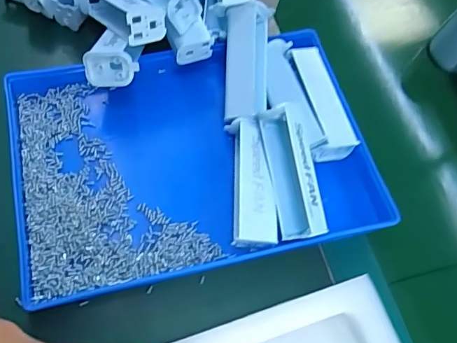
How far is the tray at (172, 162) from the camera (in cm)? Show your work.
Endpoints: (16, 299), (397, 212)
Physical size ≈ 32.2 cm
Size in pixels = sqrt((397 - 16)^2 + (299 - 212)^2) = 391 px
Focal length ≈ 450 px
Depth = focal length * physical size / size in pixels = 450 * 32.2 / 391 = 37.1 cm
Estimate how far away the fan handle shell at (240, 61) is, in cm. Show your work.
Endpoints: (239, 3), (255, 114)
Physical size ≈ 9.5 cm
Size in pixels = sqrt((255 - 239)^2 + (114 - 3)^2) = 112 px
Depth = focal length * physical size / size in pixels = 450 * 9.5 / 112 = 38.2 cm
